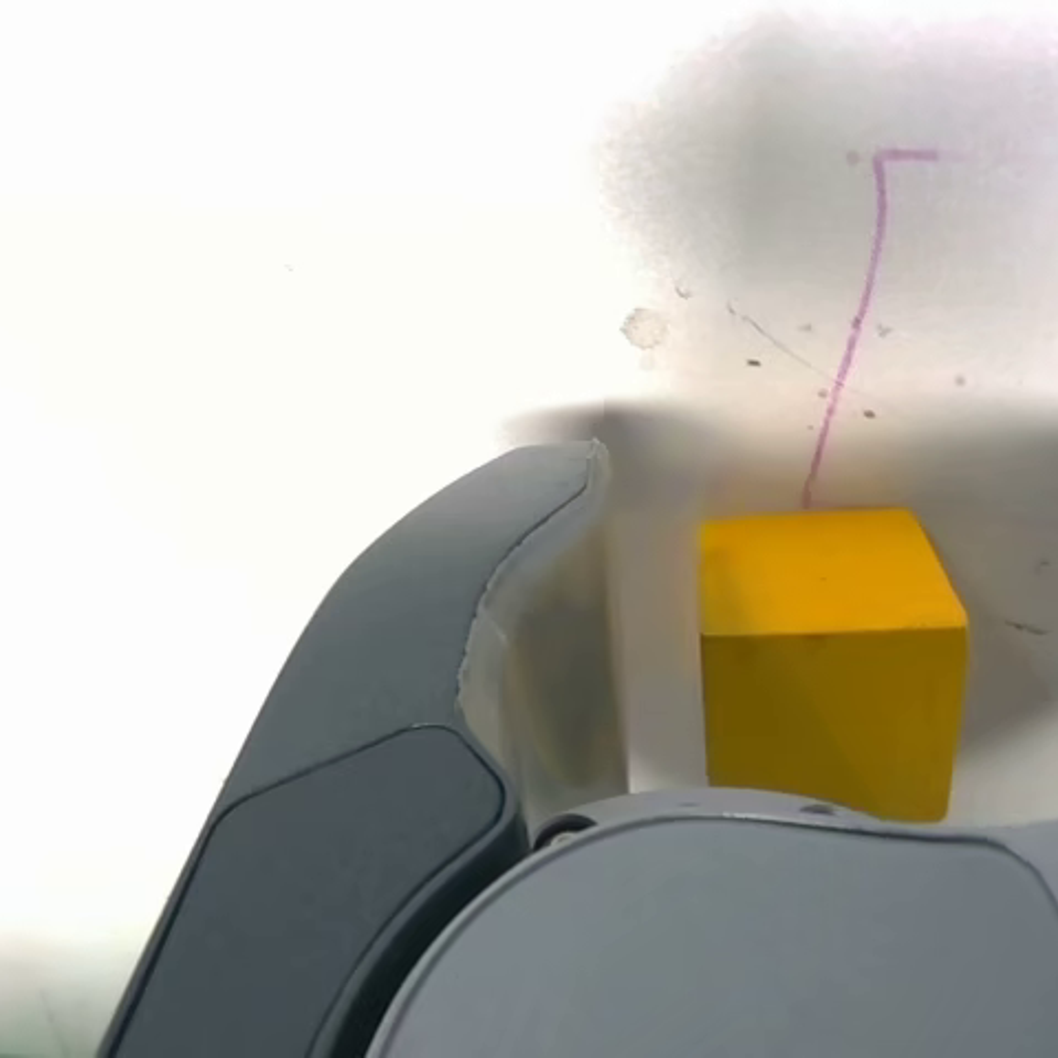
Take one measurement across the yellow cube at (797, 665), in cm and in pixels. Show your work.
Real size: about 3.9 cm
Opposite edges: (702, 665), (966, 665)
Size in the image = 966 - 702 = 264 px
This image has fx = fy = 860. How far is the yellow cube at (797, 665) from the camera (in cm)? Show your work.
Depth = focal length * real size / size in the image = 860 * 3.9 / 264 = 12.7 cm
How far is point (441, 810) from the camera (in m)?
0.068
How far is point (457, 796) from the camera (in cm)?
6.9
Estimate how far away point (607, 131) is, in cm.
13.6
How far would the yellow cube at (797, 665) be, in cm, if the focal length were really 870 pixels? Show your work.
Depth = focal length * real size / size in the image = 870 * 3.9 / 264 = 12.9 cm
